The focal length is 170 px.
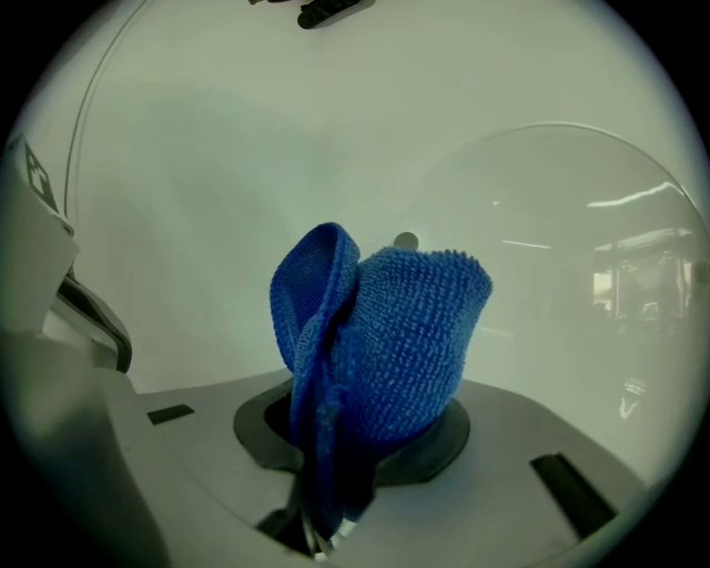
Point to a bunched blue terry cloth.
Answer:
[383,344]

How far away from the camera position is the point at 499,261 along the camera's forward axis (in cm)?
27.7

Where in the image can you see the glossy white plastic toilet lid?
[221, 156]

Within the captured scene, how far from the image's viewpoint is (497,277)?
0.929ft

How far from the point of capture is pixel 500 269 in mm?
277
